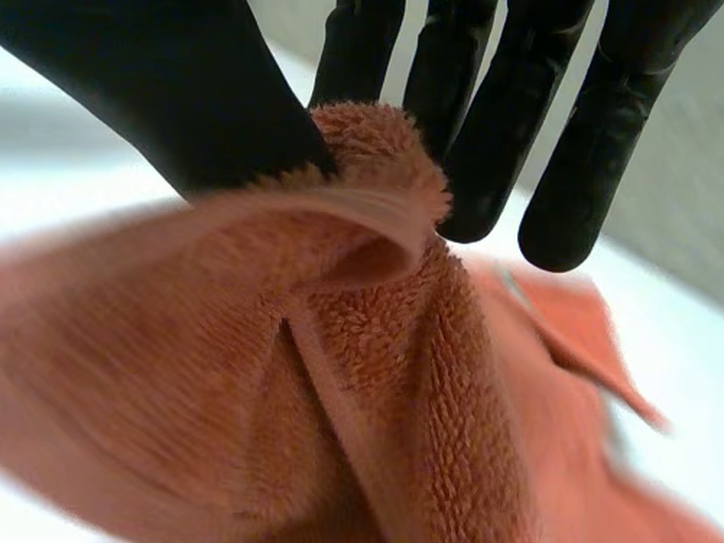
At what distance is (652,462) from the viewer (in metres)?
0.36

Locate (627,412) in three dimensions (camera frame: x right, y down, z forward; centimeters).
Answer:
(18.5, 9.8, 39.1)

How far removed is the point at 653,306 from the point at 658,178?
0.496 feet

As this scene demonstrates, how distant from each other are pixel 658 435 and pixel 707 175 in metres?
0.31

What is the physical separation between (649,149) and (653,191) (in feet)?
0.15

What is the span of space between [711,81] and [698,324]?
238 millimetres

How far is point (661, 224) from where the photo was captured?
1.950ft

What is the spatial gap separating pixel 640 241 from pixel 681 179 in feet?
0.25

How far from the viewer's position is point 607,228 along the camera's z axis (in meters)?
0.63

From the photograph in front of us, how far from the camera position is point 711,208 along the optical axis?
1.844 ft

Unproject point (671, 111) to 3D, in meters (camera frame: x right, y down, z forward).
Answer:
(0.317, -0.164, 0.565)

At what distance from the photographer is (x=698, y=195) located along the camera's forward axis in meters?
0.57

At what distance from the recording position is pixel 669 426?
397mm

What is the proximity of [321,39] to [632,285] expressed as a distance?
1.788ft

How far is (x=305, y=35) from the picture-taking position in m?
0.83

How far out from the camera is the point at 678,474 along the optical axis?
0.36 meters

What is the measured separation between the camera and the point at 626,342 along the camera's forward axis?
0.46 meters

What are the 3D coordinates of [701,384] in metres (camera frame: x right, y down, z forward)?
(0.273, 0.091, 0.449)
